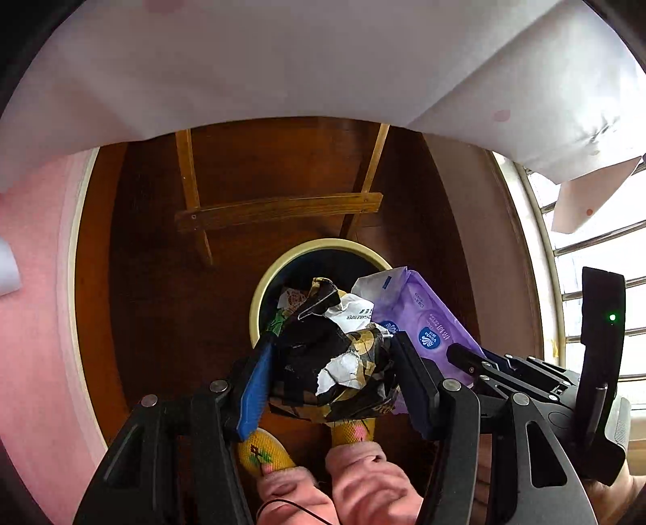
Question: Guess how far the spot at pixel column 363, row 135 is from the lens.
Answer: 83.1 centimeters

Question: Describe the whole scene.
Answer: A black gripper holds a crumpled black, gold and white wrapper above a round bin with a pale yellow rim, next to a purple packet. Someone in pink trousers and yellow patterned socks stands on the dark brown floor below. There is a wooden frame beyond the bin, pink fabric on the left and a bright barred window on the right.

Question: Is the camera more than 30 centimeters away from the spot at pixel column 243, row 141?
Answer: Yes

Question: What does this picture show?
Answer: A gripper holds crumpled black, gold and white wrapping over a round bin on a dark wooden floor, with a purple packet beside it.

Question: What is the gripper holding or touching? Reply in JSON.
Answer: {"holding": "crumpled black, gold and white wrapper"}

